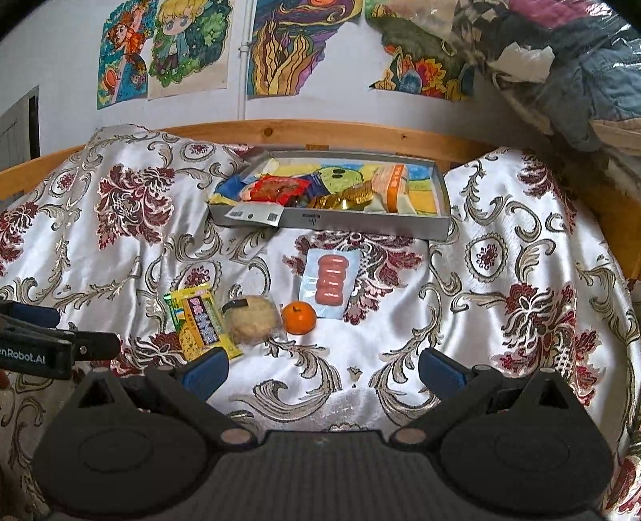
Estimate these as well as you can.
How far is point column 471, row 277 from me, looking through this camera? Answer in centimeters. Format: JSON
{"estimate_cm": 33.0}
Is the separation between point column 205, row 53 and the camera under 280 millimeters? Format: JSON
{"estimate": false}
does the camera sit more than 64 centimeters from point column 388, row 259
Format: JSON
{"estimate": false}
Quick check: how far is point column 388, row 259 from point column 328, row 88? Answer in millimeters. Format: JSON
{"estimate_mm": 465}
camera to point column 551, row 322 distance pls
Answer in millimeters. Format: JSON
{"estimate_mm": 210}
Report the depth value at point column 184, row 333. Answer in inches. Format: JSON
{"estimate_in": 10.7}
